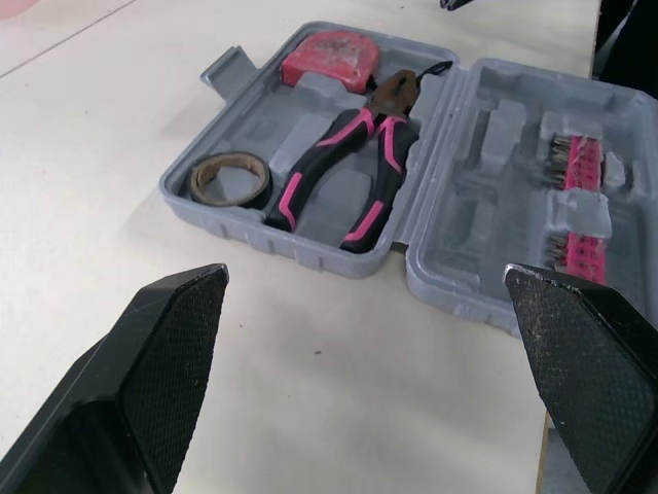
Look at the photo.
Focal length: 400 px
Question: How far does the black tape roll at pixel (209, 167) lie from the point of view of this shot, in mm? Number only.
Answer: 219

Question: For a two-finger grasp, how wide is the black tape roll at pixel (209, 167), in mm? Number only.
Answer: 43

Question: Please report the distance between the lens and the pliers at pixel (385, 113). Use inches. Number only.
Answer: 9.8

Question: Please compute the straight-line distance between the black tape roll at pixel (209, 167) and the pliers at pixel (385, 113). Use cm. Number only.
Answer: 11.1

